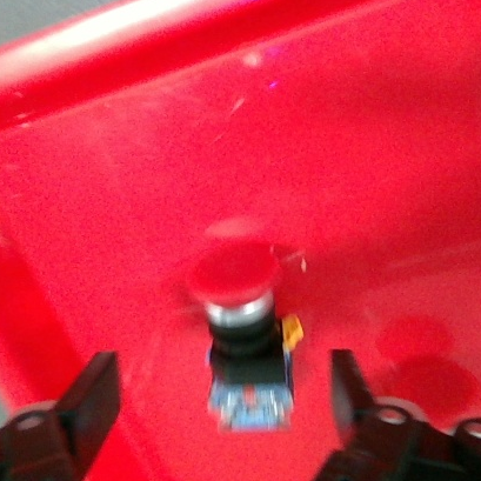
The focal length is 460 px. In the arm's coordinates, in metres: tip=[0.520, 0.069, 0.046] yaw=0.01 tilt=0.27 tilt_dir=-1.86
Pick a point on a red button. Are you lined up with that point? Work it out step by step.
Red button: at (245, 329)
Spot straight below the gripper: (233, 345)
Gap right in the image ≈ 0.005 m
Gap up in the image ≈ 0.008 m
Image right, in the arm's axes = (cos(yaw), sin(yaw)) = (cos(0.01), sin(0.01)) = (1.000, 0.010)
Image up, in the arm's axes = (-sin(yaw), cos(yaw)) = (-0.010, 1.000)
Move = gap right · image right + gap up · image up = 0.005 · (1.000, 0.010) + 0.008 · (-0.010, 1.000) = (0.005, 0.008) m
New position = tip + move = (0.520, 0.069) + (0.005, 0.008) = (0.525, 0.077) m
Distance to move = √(0.005² + 0.008²) = 0.009 m
Lined up (within 0.02 m)? 0.009 < 0.02, so yes
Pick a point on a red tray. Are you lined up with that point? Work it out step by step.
Red tray: at (51, 69)
Spot straight below the gripper: (233, 345)
Gap right in the image ≈ -0.059 m
Gap up in the image ≈ 0.110 m
Image right, in the arm's axes = (cos(yaw), sin(yaw)) = (cos(0.01), sin(0.01)) = (1.000, 0.010)
Image up, in the arm's axes = (-sin(yaw), cos(yaw)) = (-0.010, 1.000)
Move = gap right · image right + gap up · image up = -0.059 · (1.000, 0.010) + 0.110 · (-0.010, 1.000) = (-0.060, 0.109) m
New position = tip + move = (0.520, 0.069) + (-0.060, 0.109) = (0.460, 0.178) m
Distance to move = √((-0.060)² + 0.109²) = 0.124 m
Lined up (within 0.02 m)? 0.124 ≥ 0.02, so no
